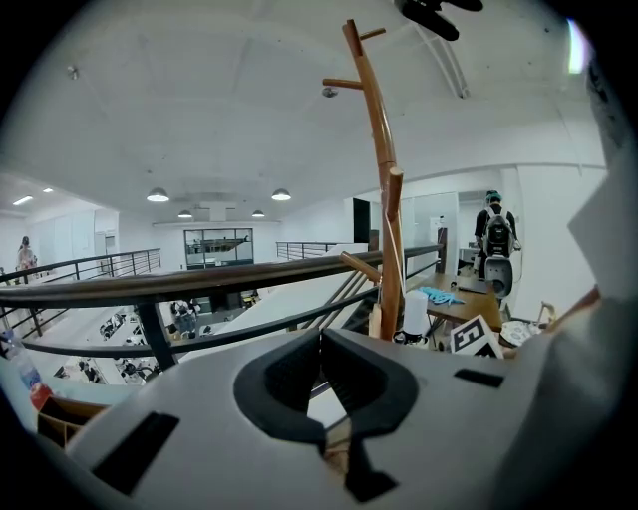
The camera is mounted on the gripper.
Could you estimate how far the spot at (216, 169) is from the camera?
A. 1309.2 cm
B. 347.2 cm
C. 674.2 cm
B
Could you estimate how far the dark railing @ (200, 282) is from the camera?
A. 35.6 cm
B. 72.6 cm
A
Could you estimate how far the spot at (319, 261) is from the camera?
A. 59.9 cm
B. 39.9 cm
A
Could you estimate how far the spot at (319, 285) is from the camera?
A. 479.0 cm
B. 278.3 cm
B
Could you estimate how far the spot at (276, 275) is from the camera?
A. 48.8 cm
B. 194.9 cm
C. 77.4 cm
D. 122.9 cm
A
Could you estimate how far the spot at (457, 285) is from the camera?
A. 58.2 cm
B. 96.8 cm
B
